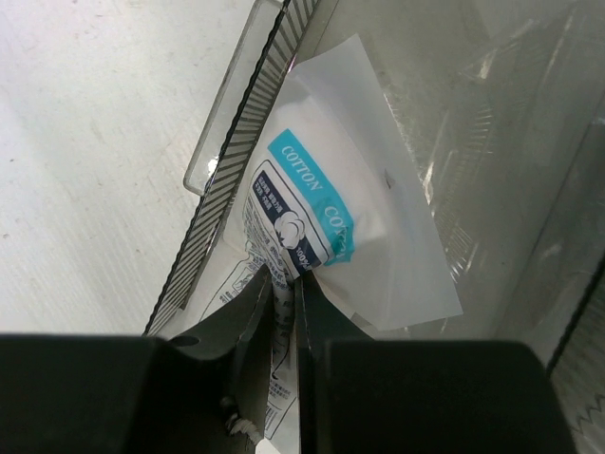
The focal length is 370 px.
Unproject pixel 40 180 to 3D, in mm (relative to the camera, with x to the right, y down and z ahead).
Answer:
(-133, -23, 186)

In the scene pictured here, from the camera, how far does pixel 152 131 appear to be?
0.580ft

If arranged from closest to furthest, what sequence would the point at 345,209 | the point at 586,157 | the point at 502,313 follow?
the point at 345,209 → the point at 586,157 → the point at 502,313

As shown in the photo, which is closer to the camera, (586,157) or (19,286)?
(586,157)

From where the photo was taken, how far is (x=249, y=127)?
0.17 metres

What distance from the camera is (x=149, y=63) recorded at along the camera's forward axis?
0.555 feet

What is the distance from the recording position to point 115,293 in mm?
200

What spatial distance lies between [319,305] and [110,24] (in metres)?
0.16

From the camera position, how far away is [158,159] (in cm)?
18.0

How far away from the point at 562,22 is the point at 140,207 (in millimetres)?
207

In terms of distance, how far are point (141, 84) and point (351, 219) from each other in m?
0.12

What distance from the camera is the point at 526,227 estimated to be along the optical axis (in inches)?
7.00

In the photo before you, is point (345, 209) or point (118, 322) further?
point (118, 322)

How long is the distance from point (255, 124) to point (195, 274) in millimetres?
83

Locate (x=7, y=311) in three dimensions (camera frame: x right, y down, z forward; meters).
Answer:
(-0.167, 0.047, 0.207)

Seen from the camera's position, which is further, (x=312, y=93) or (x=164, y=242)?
(x=164, y=242)

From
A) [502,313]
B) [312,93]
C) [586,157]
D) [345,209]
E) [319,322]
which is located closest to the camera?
[319,322]

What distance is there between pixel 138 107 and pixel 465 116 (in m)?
0.15

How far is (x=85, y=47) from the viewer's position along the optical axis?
16.9 centimetres

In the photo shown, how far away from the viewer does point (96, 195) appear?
18.7 cm

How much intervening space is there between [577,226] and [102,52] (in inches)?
9.33

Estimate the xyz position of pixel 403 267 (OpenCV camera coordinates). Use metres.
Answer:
(0.034, 0.013, 0.124)

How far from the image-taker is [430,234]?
0.12m
